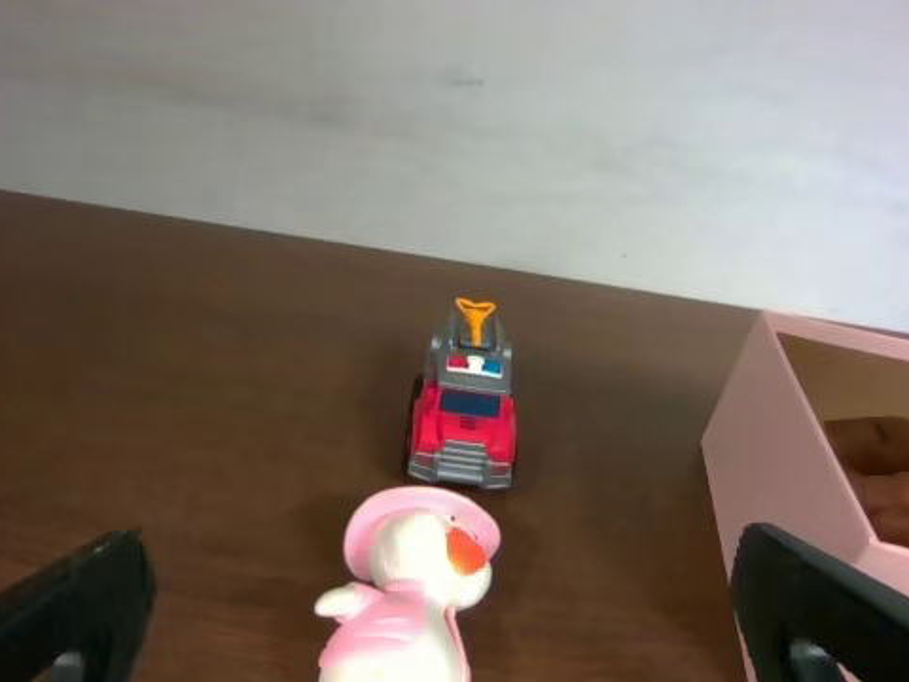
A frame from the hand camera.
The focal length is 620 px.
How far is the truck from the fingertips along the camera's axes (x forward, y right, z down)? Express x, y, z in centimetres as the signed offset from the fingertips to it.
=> 22.7, 1.1, 0.1
